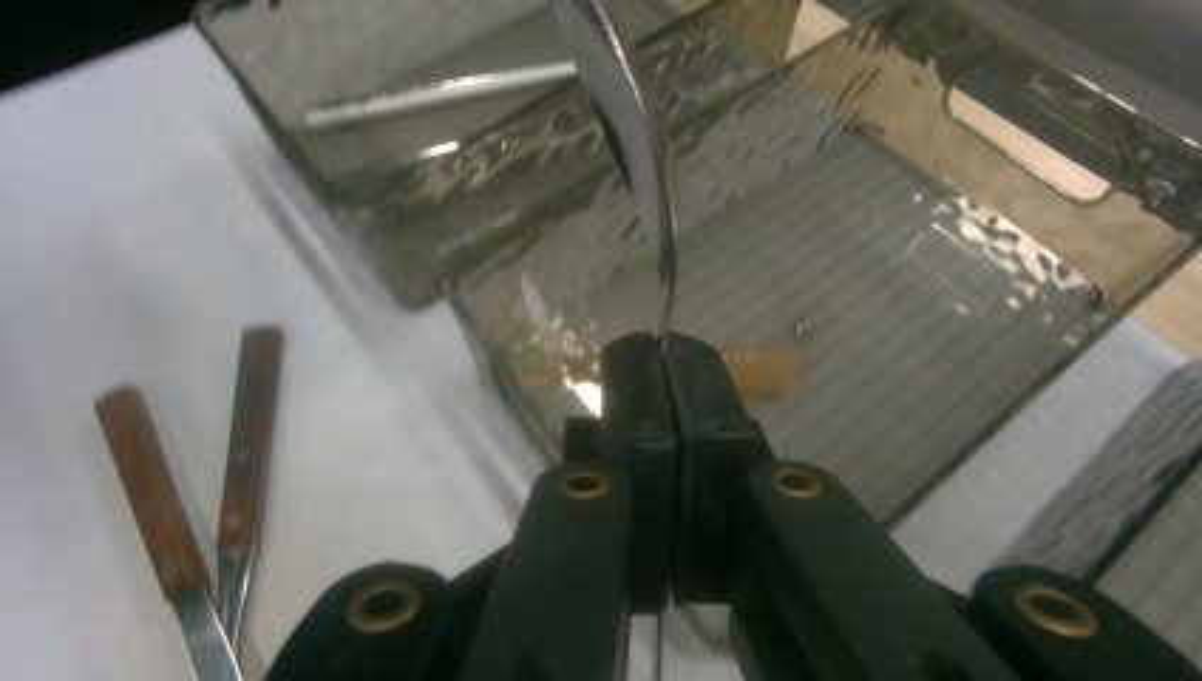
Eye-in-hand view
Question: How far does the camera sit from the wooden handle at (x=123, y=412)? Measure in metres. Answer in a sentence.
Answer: The wooden handle at (x=123, y=412) sits 0.253 m from the camera.

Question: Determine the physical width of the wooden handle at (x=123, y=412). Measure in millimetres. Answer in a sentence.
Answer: For the wooden handle at (x=123, y=412), the width is 17 mm.

